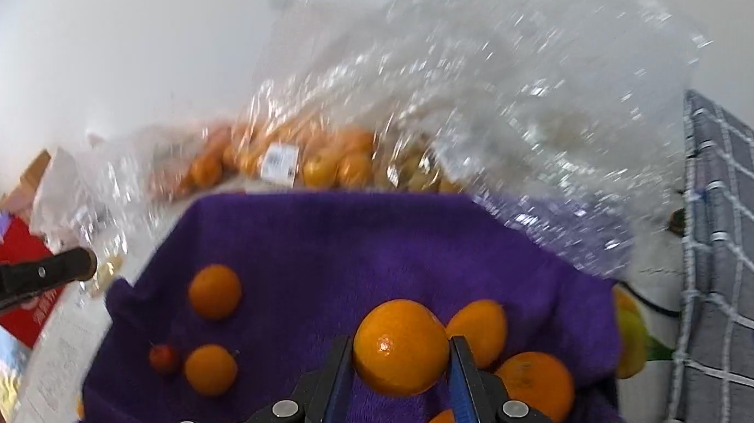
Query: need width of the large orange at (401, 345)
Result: Best guess: 3.1 cm.
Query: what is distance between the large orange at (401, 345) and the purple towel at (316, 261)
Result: That's roughly 15.5 cm.
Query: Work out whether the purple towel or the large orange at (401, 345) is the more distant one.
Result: The purple towel, it's more distant.
